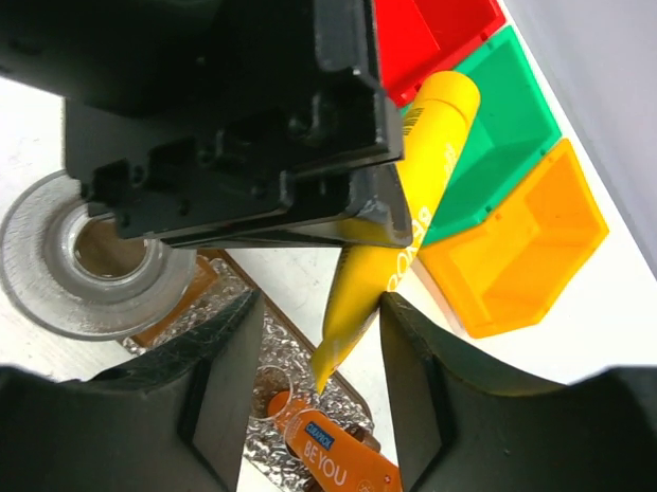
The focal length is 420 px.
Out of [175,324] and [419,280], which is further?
[419,280]

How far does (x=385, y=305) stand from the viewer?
132 millimetres

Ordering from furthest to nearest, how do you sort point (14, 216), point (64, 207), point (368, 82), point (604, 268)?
point (604, 268), point (64, 207), point (14, 216), point (368, 82)

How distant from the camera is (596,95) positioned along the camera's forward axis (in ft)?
1.700

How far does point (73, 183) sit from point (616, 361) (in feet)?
2.229

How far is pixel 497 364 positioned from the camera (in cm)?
8.1

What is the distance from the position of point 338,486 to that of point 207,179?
214 millimetres

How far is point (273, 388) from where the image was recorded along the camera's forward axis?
27.6cm

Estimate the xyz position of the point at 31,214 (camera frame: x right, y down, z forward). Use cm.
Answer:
(-13.8, -1.5, 19.1)

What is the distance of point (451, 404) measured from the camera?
2.54 inches

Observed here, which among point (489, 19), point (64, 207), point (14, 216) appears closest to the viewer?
point (14, 216)

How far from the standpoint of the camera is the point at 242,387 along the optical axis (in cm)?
11.3

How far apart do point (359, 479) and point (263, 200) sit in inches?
8.02

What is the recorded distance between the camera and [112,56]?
0.213ft

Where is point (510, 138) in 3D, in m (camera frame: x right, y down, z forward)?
(0.195, -0.116, 0.446)

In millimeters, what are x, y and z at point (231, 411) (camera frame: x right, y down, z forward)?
(-23, 40, 101)

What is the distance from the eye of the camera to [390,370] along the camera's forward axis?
0.121 m

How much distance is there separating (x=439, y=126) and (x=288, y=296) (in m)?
0.242

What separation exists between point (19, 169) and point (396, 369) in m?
0.309

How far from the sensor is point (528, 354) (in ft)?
1.663

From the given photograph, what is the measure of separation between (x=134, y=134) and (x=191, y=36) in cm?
2.7

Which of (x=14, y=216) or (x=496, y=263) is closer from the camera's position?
(x=14, y=216)

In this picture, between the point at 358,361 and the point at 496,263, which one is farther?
the point at 496,263
